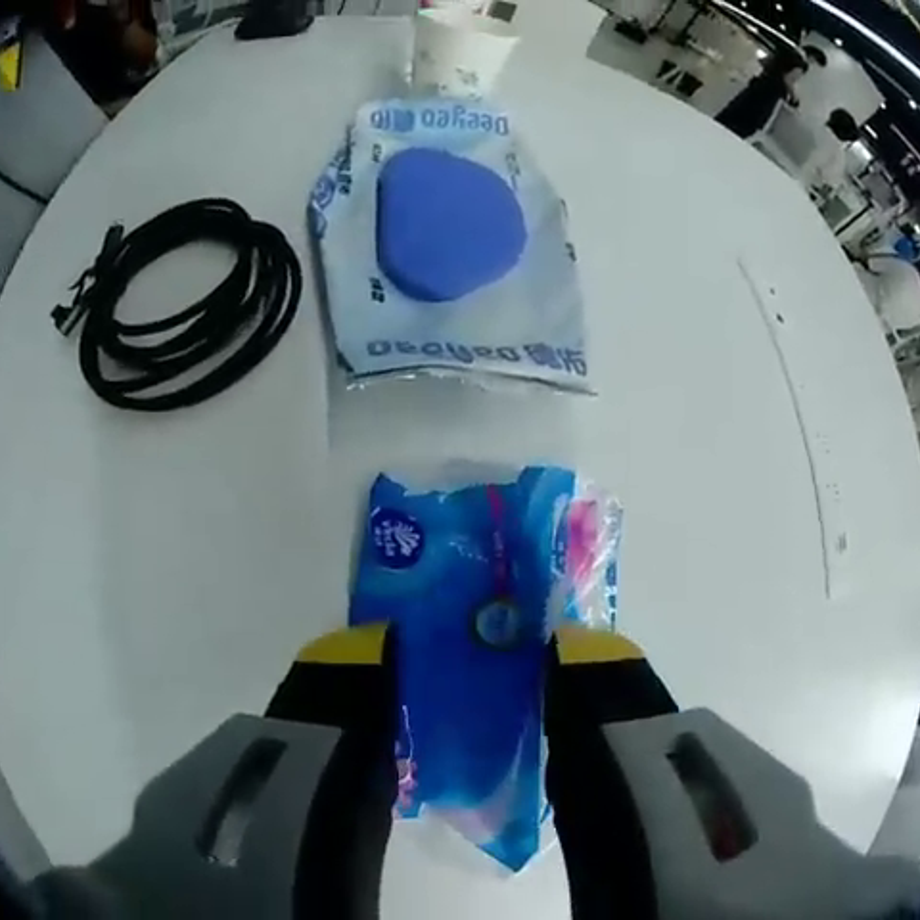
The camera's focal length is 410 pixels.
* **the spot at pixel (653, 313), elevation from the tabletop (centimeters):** 0.0
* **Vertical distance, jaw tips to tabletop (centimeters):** 1.5
